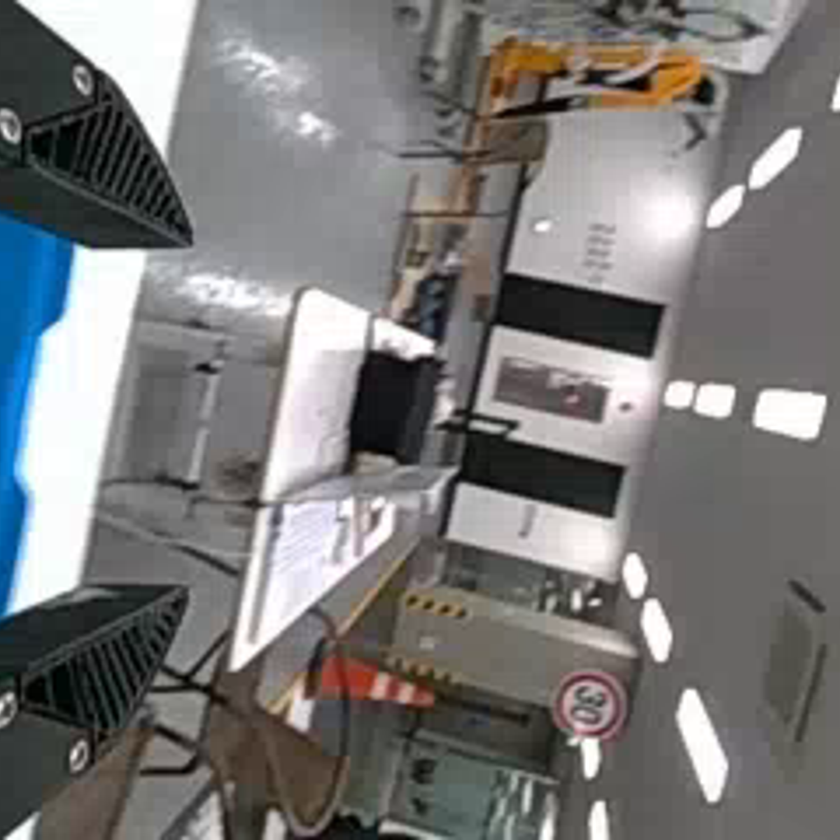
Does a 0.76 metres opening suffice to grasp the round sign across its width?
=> Yes
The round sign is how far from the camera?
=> 5.05 metres
